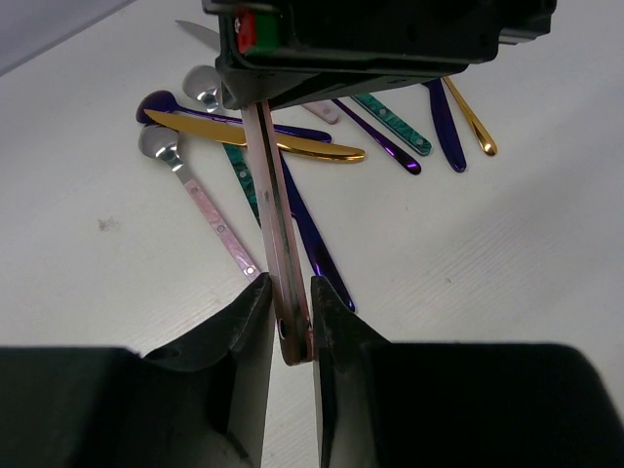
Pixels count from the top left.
- Which lies at the greater depth: the spot at pixel (441,185) or the spot at pixel (38,34)?
= spot at pixel (38,34)
- Estimate how far from the lens the spot at pixel (237,175) is. (in cm) Digits only.
= 34.1
- So is the spot at pixel (157,121) further from the camera than 90 centimeters, would you say? Reply YES or NO.
= NO.
- Quick check: how far is the spot at pixel (237,175) from the spot at pixel (38,34), in cm? Digits only.
= 33.4
- depth of the spot at pixel (608,354)
(in cm) Digits only.
= 26.2
- Which of the spot at pixel (422,32) or the spot at pixel (391,317) is the shorter distance from the camera?
= spot at pixel (422,32)
- Can you measure the spot at pixel (157,121) to the spot at pixel (608,354), in cm? Digits only.
= 41.5
